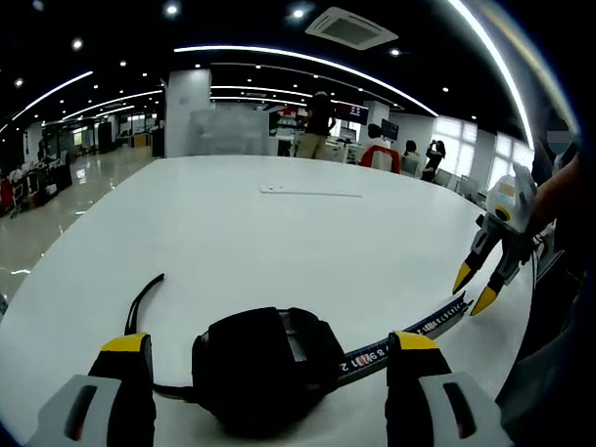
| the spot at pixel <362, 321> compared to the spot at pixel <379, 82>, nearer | The spot at pixel <362, 321>. |
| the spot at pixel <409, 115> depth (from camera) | 5.7 m. |
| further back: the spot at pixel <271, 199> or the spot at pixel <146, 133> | The spot at pixel <146, 133>. |
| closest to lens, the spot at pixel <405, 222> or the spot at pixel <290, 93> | The spot at pixel <405, 222>. |
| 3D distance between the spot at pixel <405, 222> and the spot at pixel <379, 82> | 5.7 m. |
